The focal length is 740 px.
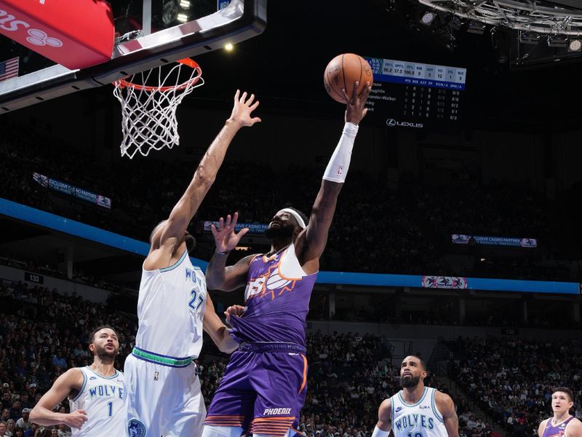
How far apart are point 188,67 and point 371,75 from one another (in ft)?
13.4

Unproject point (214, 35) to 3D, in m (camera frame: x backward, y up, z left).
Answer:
(-4.84, 1.20, 0.50)

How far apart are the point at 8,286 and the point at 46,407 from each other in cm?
1616

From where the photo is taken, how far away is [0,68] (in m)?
5.66

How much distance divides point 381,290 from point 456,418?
2352 cm

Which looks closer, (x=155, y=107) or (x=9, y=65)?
(x=9, y=65)

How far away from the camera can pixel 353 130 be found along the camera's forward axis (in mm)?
4363

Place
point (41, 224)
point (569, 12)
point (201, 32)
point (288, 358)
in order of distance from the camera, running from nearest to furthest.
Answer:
point (288, 358), point (201, 32), point (569, 12), point (41, 224)

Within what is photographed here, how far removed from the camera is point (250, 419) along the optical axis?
406 cm

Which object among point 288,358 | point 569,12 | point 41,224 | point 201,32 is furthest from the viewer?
point 41,224

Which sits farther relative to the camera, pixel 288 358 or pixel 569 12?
pixel 569 12

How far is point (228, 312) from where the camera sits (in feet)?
14.6

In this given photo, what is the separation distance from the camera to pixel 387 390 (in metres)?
23.6

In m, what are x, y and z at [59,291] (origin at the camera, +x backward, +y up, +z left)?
(-23.30, -2.31, 7.33)

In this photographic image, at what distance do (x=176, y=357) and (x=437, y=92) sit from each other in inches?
697

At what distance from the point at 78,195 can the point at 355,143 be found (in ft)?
42.4

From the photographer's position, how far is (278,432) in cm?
393

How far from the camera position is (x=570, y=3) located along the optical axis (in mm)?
11398

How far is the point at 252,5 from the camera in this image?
464cm

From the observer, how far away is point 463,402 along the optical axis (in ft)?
80.2

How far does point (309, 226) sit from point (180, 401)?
1276mm

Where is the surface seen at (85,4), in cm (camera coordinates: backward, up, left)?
(-517, 150, 144)
